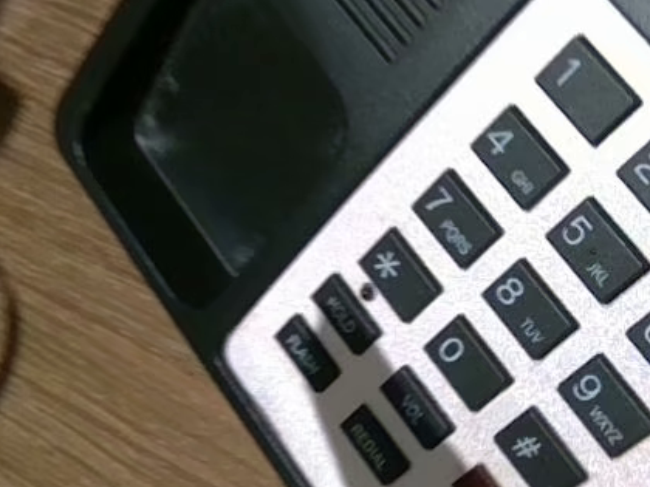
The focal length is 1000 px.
range to point (x=109, y=204): 22 cm.
range to point (x=124, y=432): 26 cm.
range to point (x=488, y=147): 16 cm.
range to point (x=520, y=197): 16 cm.
range to point (x=237, y=110): 20 cm.
